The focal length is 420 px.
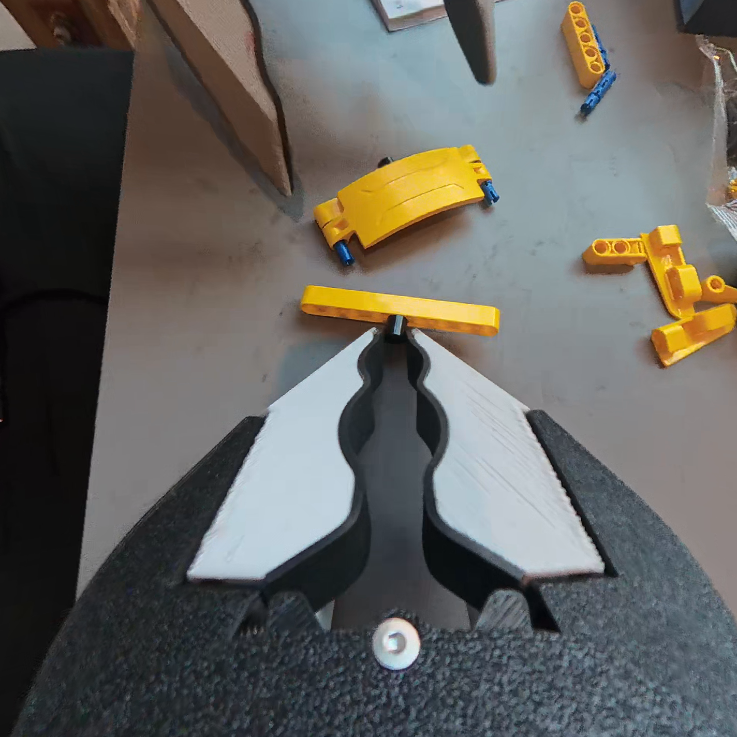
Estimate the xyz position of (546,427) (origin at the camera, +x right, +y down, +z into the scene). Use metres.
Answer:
(0.040, 0.014, 0.090)

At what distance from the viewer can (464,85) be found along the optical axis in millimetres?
185

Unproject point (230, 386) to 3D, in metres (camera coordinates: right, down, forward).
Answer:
(-0.048, 0.007, 0.153)

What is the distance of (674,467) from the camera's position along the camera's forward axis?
0.472 feet

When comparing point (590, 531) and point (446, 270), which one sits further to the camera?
point (446, 270)

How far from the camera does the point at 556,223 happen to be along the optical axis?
168 mm

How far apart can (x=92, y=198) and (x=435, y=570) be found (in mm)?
319

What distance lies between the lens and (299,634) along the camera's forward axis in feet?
0.172

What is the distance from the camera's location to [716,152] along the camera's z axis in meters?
0.157

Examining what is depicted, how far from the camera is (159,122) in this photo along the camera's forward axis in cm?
17.9

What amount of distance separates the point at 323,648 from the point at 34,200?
0.335 m

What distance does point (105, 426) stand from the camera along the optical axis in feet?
0.489

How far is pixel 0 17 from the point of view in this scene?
1062mm

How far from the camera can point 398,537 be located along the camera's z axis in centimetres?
13.9

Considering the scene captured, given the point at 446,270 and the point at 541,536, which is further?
the point at 446,270

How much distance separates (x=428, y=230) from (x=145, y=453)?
132 millimetres

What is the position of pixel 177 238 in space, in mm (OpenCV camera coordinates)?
(-71, -49, 167)

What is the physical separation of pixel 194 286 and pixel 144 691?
0.137 metres

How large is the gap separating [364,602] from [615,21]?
0.275m

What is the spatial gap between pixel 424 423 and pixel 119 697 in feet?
0.250
